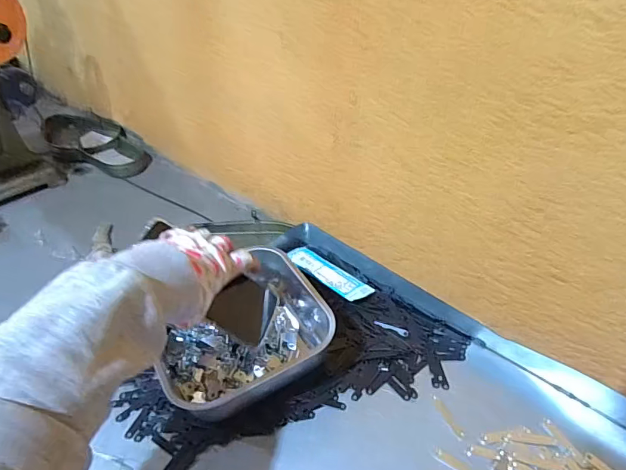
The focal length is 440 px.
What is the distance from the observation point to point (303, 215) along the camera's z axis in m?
1.93

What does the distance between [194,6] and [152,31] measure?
38.0 centimetres

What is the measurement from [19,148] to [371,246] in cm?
183.3

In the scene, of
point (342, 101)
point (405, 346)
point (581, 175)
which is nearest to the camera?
point (405, 346)

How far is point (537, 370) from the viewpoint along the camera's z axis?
0.47 meters

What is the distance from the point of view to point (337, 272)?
585 mm

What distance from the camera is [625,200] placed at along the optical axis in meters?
1.01

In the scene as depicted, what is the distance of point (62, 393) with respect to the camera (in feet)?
0.81

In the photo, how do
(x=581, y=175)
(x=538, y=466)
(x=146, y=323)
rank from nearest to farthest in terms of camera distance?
(x=146, y=323), (x=538, y=466), (x=581, y=175)

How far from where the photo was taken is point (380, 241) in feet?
5.42

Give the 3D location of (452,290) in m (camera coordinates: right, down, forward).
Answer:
(0.477, 0.192, 1.469)

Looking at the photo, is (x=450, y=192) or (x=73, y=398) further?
(x=450, y=192)

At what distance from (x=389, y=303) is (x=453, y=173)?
0.86 m

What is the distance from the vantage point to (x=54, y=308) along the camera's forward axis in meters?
0.27

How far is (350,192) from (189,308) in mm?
1305

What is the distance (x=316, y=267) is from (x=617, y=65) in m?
0.81

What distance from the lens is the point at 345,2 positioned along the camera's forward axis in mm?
1321

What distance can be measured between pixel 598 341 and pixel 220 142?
1781mm

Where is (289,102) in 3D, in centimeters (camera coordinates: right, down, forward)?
(-8.2, -47.9, 167.2)

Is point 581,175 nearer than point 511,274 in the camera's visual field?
Yes

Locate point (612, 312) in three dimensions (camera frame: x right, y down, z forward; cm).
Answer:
(80.3, 20.9, 113.0)

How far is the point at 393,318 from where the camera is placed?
0.54 m

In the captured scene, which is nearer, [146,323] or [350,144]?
[146,323]
